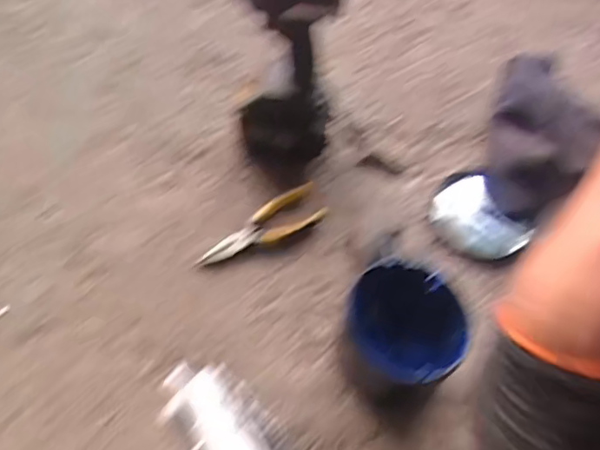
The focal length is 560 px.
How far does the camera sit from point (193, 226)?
0.655 meters

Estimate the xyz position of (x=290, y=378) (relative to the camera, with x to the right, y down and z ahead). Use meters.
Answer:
(-0.010, 0.159, 0.578)

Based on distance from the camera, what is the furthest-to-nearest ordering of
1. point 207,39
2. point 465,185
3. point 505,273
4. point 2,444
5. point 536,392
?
point 207,39 > point 465,185 > point 505,273 > point 2,444 > point 536,392

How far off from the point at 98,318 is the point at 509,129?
561mm

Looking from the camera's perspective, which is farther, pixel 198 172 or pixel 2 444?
pixel 198 172

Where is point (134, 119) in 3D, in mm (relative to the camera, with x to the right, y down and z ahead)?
(-223, -142, 737)

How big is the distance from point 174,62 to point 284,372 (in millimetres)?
486

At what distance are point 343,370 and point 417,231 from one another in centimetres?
21.0

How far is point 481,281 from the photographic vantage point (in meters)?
0.653

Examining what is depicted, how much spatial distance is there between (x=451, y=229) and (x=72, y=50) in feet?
1.869

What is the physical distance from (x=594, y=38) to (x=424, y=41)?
0.288 metres

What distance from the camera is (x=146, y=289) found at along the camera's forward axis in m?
0.617

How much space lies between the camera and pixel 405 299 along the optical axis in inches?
22.36

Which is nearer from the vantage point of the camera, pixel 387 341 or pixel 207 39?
pixel 387 341

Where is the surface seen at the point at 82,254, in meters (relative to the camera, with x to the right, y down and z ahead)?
(-0.250, 0.035, 0.630)

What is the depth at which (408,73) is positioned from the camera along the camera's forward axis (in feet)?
2.771

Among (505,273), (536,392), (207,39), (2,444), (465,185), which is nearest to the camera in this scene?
(536,392)

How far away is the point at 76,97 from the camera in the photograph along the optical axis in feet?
2.380

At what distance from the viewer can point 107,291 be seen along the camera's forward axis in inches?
24.11

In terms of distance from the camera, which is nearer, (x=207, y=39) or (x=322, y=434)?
(x=322, y=434)

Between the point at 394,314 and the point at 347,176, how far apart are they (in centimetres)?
22.0

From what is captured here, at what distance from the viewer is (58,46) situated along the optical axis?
2.502 feet

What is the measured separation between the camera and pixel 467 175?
2.453 feet
